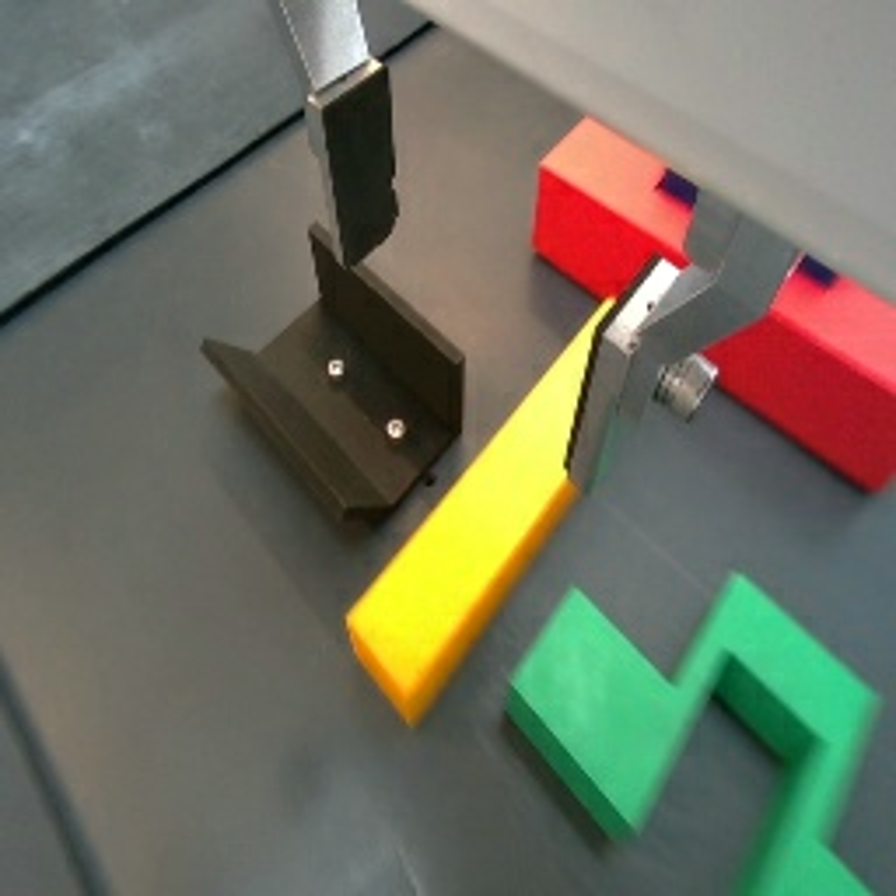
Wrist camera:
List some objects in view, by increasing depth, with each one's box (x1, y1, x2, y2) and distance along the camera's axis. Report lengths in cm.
- green zigzag block: [508, 578, 878, 896], 22.1 cm
- yellow block: [346, 304, 609, 724], 22.7 cm
- red block: [536, 119, 896, 490], 27.6 cm
- black metal bracket: [203, 224, 466, 522], 32.1 cm

